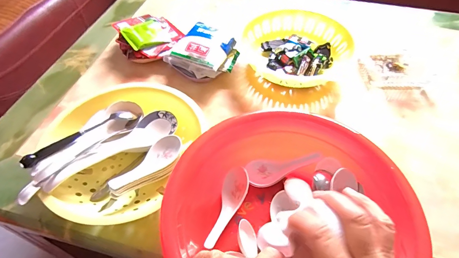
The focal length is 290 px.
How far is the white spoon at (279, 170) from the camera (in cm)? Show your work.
Edge pixels: (245, 166), (321, 157)
Physical size parallel to the image plane: about 12.1 cm
Apparent size = sqrt((321 - 245)^2 + (166 - 157)^2) = 77 px
Distance from the camera = focal length * physical size / apparent size = 290 * 12.1 / 77 = 45.6 cm
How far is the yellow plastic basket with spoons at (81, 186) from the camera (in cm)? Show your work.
Edge pixels: (17, 201), (203, 114)
Physical size parallel to the image plane: about 33.2 cm
Apparent size = sqrt((203 - 17)^2 + (201 - 114)^2) = 205 px
Distance from the camera = focal length * physical size / apparent size = 290 * 33.2 / 205 = 47.0 cm
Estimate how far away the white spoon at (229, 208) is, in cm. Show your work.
Edge pixels: (237, 167), (211, 249)
Physical size parallel to the image plane: about 12.6 cm
Apparent size = sqrt((237 - 211)^2 + (249 - 167)^2) = 86 px
Distance from the camera = focal length * physical size / apparent size = 290 * 12.6 / 86 = 42.5 cm
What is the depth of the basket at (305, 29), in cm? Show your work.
Edge pixels: (242, 41), (354, 41)
Physical size parallel to the image plane: about 24.5 cm
Apparent size = 354 - 242 = 112 px
Distance from the camera = focal length * physical size / apparent size = 290 * 24.5 / 112 = 63.4 cm
